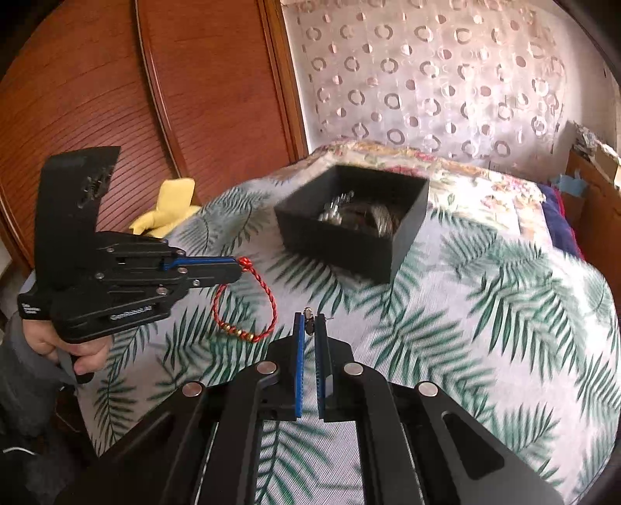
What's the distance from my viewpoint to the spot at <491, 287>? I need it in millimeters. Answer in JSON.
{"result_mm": 181}
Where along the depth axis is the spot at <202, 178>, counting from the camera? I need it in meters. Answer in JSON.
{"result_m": 0.899}
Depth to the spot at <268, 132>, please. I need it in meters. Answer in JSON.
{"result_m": 1.139}
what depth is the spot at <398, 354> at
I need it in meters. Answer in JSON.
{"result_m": 0.160}
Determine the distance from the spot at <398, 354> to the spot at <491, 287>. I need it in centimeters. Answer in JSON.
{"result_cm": 11.9}
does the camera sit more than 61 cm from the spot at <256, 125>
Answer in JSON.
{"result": true}
